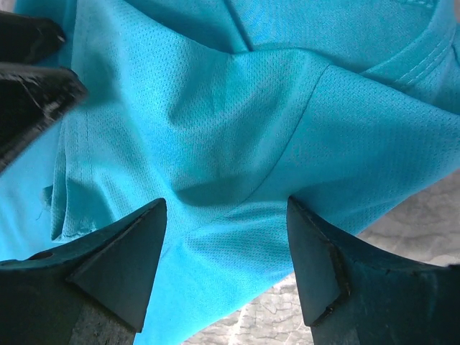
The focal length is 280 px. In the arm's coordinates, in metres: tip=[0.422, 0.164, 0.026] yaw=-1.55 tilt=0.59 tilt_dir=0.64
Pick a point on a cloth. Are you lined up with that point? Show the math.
Cloth: at (227, 107)
Going straight down, the gripper lands at: (228, 203)
Gap right in the picture ≈ 0.001 m
Gap up in the picture ≈ 0.051 m
Picture right, in the arm's axes = (cos(yaw), sin(yaw)) = (cos(-1.55), sin(-1.55)) = (0.021, -1.000)
Picture up, in the arm's axes = (-sin(yaw), cos(yaw)) = (1.000, 0.021)
Move = gap right × picture right + gap up × picture up = 0.001 × (0.021, -1.000) + 0.051 × (1.000, 0.021) = (0.051, 0.000) m
Goal = tip + move = (0.422, 0.164) + (0.051, 0.000) = (0.473, 0.164) m
Distance to move = √(0.051² + 0.000²) = 0.051 m
Lined up (within 0.02 m)? 0.051 ≥ 0.02, so no
